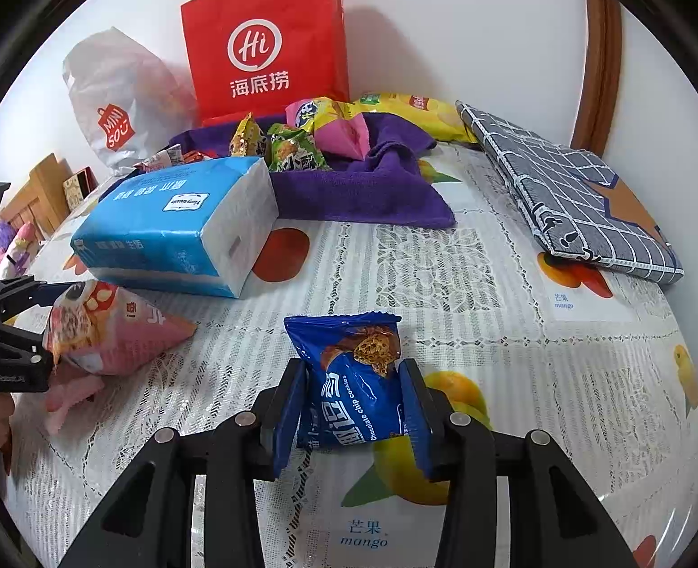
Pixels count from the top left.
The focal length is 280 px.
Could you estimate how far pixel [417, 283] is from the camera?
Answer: Around 16.1cm.
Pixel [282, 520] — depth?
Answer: Around 7.6cm.
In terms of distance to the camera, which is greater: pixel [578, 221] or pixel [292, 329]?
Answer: Pixel [578, 221].
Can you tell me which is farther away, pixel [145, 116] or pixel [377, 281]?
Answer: Pixel [145, 116].
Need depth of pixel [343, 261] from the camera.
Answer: Around 17.5cm.
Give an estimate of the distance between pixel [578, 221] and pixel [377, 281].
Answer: Around 18.3cm.
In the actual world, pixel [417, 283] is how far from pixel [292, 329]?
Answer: Around 8.0cm.
